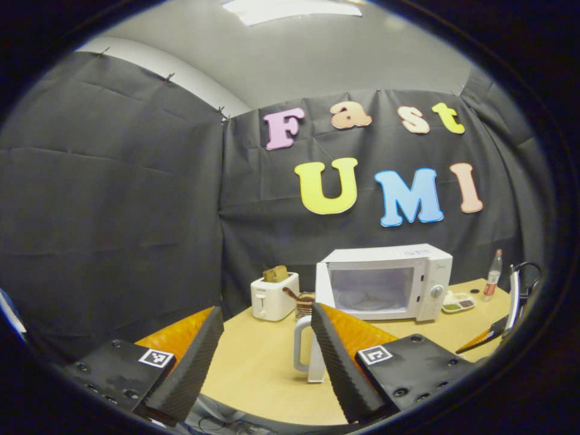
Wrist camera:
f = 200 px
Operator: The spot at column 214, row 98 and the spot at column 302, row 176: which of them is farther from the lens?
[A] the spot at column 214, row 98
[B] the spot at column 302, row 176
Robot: [A]
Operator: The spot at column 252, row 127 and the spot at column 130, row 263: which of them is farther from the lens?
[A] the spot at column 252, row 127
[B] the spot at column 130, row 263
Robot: [A]
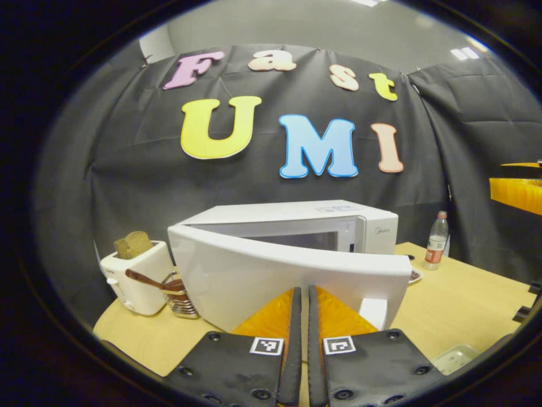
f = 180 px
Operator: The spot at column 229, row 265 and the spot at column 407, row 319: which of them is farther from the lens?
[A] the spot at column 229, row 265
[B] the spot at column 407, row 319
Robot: [B]
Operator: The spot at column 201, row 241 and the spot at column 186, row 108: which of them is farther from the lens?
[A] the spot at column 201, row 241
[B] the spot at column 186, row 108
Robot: [B]
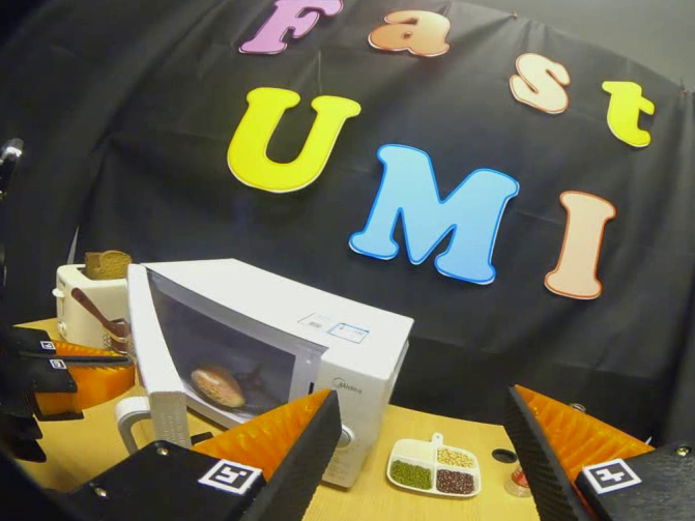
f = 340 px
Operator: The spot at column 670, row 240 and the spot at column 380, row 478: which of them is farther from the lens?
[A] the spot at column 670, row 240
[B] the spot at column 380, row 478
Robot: [A]
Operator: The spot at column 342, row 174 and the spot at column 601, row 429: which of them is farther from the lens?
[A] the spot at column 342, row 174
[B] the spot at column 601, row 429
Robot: [A]
